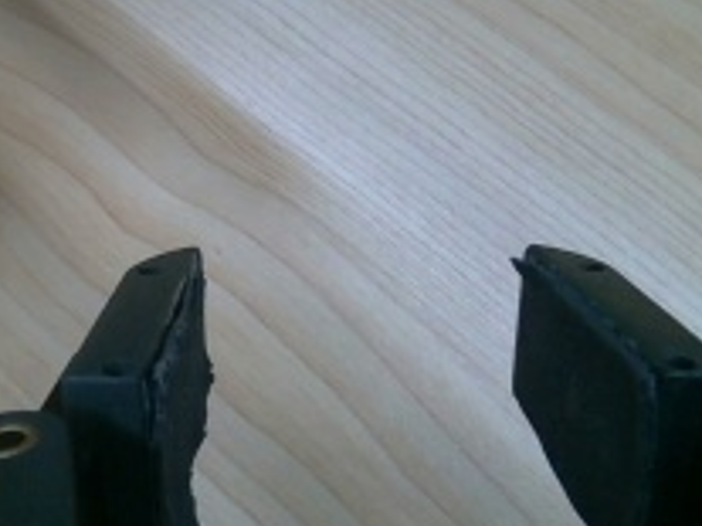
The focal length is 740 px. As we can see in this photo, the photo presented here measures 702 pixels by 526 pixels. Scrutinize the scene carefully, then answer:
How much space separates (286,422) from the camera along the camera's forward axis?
0.162 m

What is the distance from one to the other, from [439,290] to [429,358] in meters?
0.016

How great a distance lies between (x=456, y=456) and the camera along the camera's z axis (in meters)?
0.160

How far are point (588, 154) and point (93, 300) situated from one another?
0.413 feet

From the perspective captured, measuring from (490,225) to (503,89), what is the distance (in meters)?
0.039

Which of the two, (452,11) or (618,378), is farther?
(452,11)

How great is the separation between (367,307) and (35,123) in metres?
0.100

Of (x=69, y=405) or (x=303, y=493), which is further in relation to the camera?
(x=303, y=493)

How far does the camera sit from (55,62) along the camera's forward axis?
0.639 ft

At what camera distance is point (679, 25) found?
200mm

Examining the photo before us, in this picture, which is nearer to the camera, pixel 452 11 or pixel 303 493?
pixel 303 493

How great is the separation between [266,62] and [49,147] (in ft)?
0.200

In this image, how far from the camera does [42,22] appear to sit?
0.200 metres

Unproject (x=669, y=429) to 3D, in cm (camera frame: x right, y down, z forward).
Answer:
(3.1, 1.6, 7.3)

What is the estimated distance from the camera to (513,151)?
0.612 feet

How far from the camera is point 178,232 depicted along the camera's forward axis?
0.177 metres

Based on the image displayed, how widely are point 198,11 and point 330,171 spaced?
0.062 meters

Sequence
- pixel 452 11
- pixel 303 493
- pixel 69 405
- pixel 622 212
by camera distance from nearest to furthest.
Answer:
pixel 69 405 < pixel 303 493 < pixel 622 212 < pixel 452 11

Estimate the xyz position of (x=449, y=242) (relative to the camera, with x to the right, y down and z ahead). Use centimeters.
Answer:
(2.3, -0.5, 17.7)

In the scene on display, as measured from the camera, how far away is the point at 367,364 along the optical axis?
0.546 feet

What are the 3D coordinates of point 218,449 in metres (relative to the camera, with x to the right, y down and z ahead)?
(-0.029, 0.041, 0.159)

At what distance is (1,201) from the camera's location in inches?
7.09

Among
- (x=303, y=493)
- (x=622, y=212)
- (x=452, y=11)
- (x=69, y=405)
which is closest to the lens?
(x=69, y=405)
